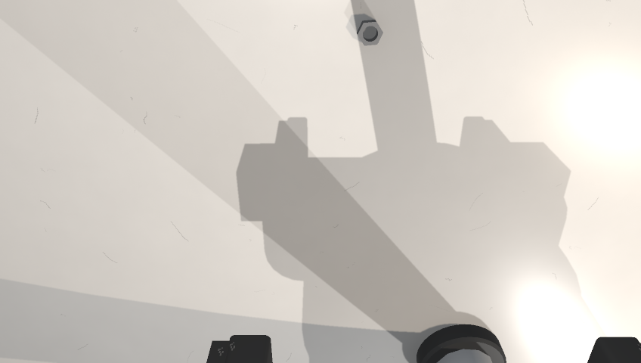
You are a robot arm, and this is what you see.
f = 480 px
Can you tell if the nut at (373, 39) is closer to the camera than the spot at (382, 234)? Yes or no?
yes
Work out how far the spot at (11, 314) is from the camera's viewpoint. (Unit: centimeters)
Estimated at 47.6 centimeters.
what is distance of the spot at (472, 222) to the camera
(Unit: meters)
The spot at (472, 222) sits about 0.431 meters away.
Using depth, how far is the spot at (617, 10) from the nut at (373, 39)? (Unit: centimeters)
Best guess: 17.7 centimeters.
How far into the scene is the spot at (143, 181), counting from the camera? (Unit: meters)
It's about 0.407 meters away.
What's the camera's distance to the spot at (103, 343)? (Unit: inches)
19.6 inches.
